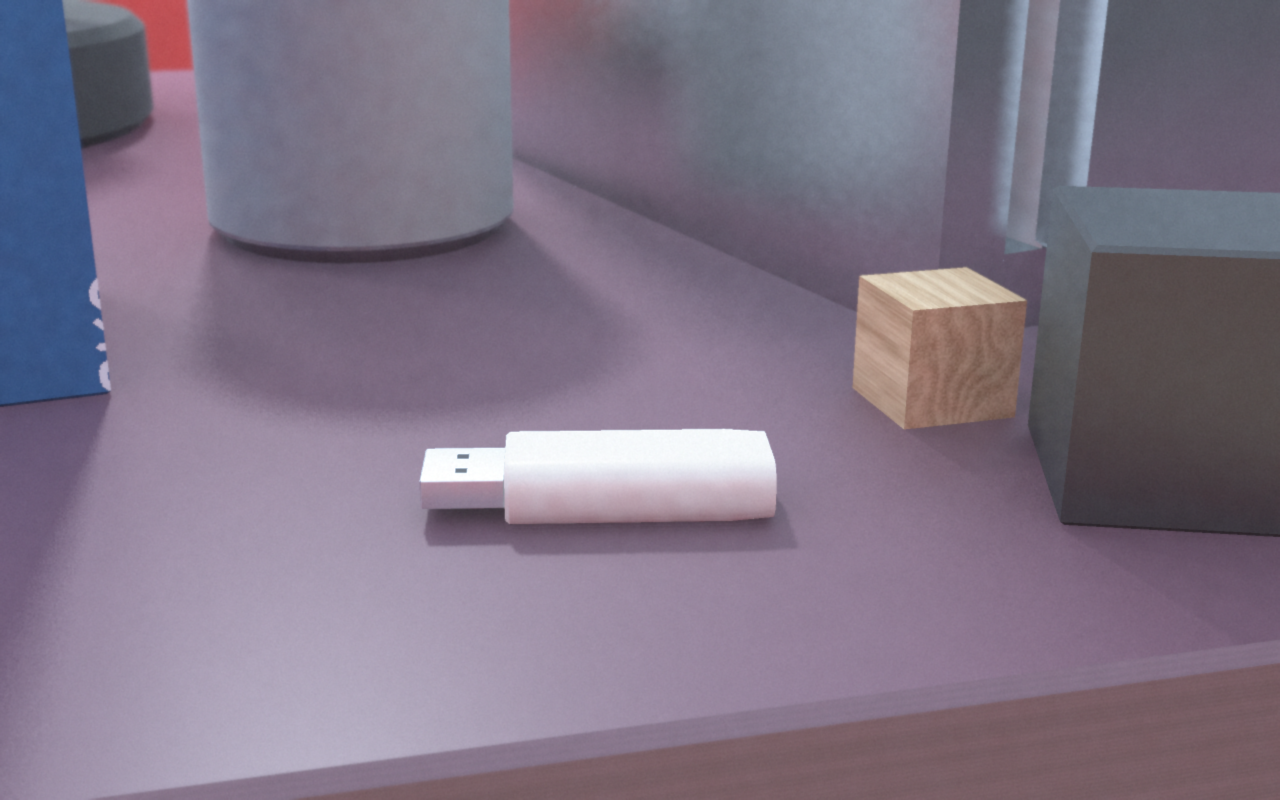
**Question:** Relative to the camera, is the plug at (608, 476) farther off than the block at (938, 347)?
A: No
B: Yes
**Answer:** A

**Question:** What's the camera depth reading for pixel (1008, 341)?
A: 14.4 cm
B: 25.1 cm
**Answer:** B

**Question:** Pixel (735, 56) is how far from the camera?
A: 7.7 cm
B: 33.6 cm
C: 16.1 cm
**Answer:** B

